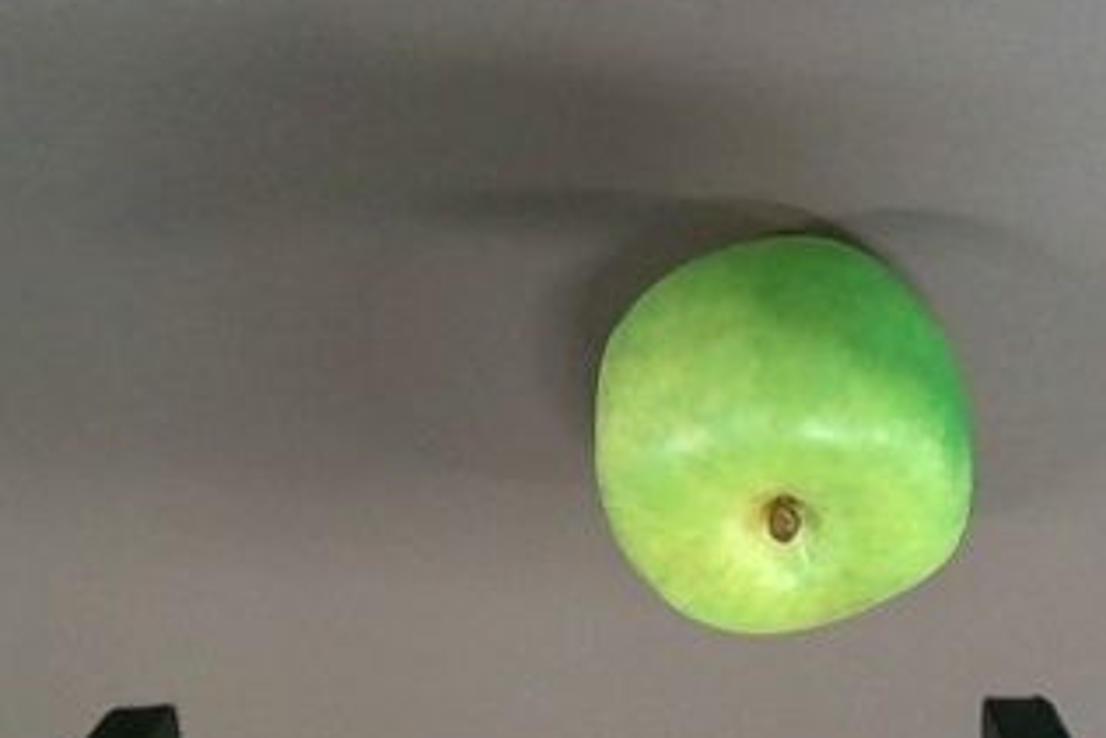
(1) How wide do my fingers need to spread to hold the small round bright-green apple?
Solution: I'd say 7.7 cm.
